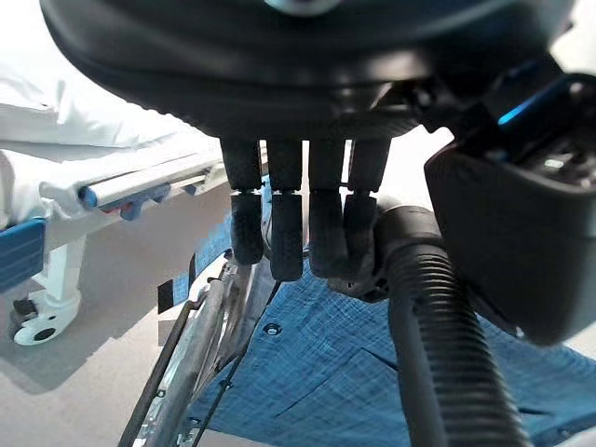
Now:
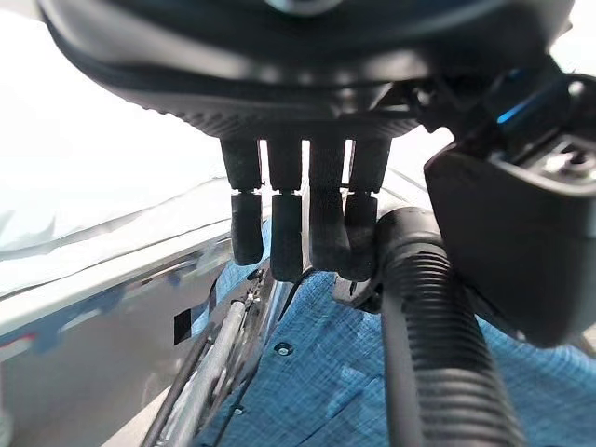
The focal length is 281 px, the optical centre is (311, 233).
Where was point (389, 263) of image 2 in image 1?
on the gripper
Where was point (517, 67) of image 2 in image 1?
on the gripper
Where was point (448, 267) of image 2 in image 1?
on the gripper
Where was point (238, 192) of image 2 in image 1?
on the gripper
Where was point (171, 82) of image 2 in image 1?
on the gripper
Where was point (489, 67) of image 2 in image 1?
on the gripper
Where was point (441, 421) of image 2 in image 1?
on the gripper
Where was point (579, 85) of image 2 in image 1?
on the gripper
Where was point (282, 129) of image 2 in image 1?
on the gripper
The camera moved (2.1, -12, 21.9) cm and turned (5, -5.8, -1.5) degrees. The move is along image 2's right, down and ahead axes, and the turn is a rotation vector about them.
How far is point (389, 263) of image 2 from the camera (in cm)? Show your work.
Match in image 1: it moves with the camera, so can't triangulate
Depth by eye ~ 8.2 cm
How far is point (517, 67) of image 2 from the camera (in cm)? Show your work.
Match in image 1: it moves with the camera, so can't triangulate
Depth by eye ~ 4.3 cm
